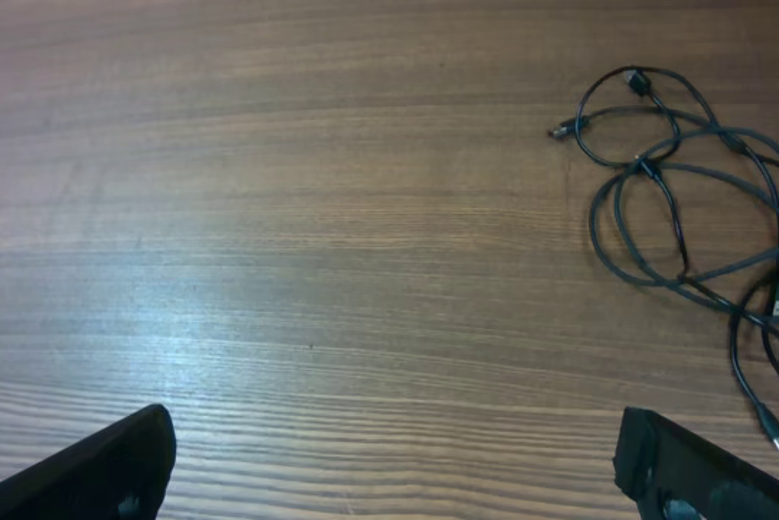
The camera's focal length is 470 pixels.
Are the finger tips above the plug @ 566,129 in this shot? no
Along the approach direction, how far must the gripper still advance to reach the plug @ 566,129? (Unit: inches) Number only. 13.1
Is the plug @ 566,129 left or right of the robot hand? right
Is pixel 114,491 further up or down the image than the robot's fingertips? down
